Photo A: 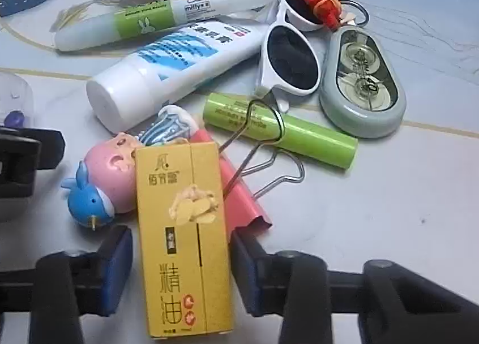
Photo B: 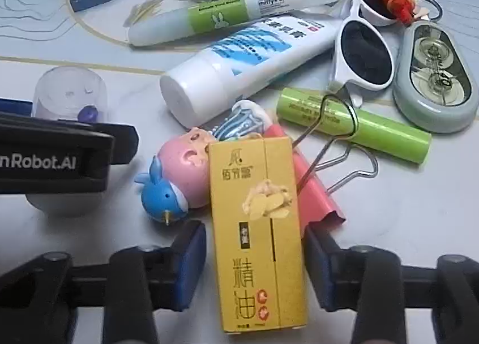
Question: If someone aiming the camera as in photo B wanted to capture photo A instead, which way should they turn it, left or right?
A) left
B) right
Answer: B)

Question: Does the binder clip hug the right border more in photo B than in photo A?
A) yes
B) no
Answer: A)

